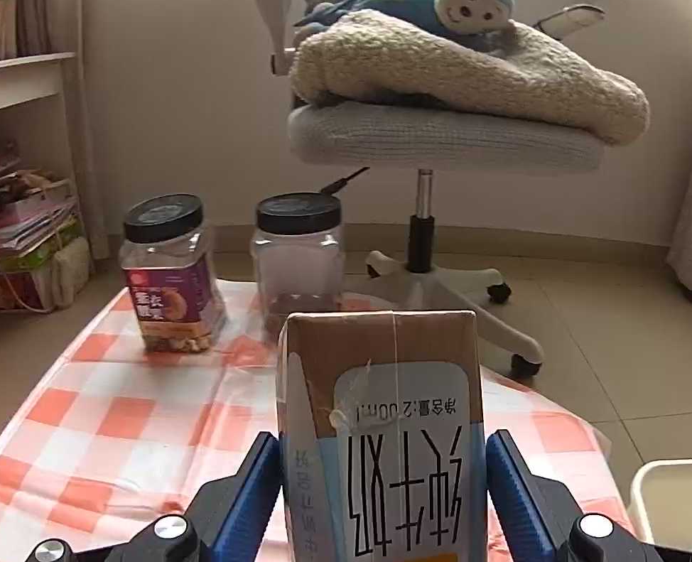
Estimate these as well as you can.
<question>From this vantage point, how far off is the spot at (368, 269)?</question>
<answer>46.8 inches</answer>
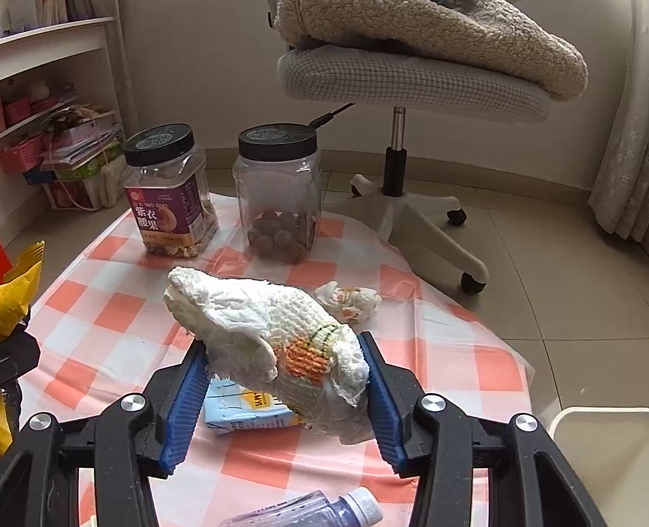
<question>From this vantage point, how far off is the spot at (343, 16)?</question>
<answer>14.0 inches</answer>
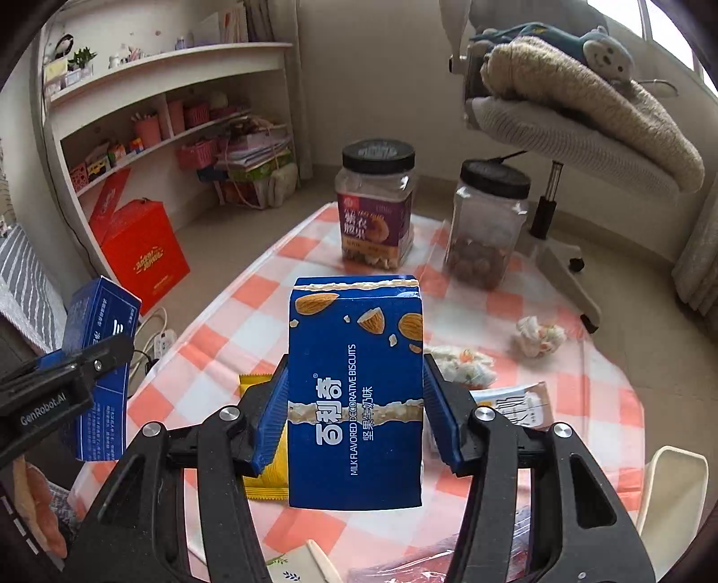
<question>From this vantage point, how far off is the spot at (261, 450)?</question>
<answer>2.7 inches</answer>
